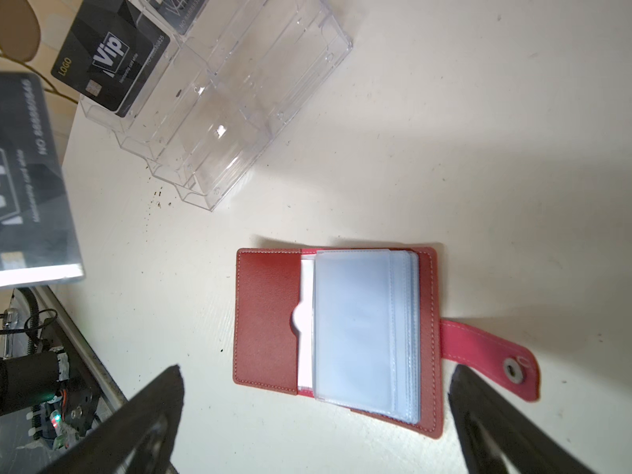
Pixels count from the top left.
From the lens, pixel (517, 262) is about 14.7cm away.
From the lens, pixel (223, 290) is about 24.7cm away.
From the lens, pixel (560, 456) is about 6.3cm away.
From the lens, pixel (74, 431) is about 35.8cm away.
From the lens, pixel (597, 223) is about 13.3cm away.
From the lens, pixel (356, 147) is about 19.7cm away.
